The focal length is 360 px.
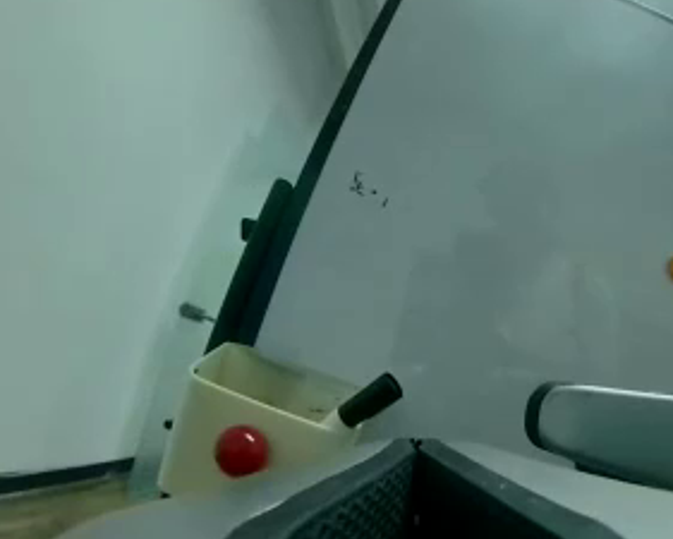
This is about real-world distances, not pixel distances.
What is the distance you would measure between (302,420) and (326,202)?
229 millimetres

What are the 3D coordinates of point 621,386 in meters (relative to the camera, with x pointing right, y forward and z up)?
(0.281, 0.282, -0.121)

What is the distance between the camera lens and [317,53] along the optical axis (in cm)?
264.3

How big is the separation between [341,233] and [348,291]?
0.060 m

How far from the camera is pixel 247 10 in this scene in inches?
72.93

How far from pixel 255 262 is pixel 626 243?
404mm

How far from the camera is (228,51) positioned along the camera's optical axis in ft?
6.067

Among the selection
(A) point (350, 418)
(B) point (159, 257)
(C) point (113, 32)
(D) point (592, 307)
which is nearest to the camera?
(A) point (350, 418)

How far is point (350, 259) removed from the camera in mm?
355

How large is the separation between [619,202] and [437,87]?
26.5 centimetres

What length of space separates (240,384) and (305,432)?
89mm

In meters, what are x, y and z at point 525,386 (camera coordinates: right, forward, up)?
(0.174, 0.298, -0.112)

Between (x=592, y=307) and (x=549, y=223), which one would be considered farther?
(x=549, y=223)

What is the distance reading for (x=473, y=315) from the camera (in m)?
0.324

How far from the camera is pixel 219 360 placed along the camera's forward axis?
0.908ft

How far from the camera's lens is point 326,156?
0.392 metres

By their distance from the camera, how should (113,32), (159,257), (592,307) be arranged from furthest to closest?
1. (159,257)
2. (113,32)
3. (592,307)

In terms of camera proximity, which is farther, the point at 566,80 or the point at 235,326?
the point at 566,80

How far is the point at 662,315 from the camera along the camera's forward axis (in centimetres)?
29.5

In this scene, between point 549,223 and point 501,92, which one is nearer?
point 549,223

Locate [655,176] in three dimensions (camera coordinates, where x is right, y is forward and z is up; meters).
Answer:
(0.400, 0.343, 0.124)

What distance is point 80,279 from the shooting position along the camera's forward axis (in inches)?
57.38

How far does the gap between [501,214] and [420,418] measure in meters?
0.223
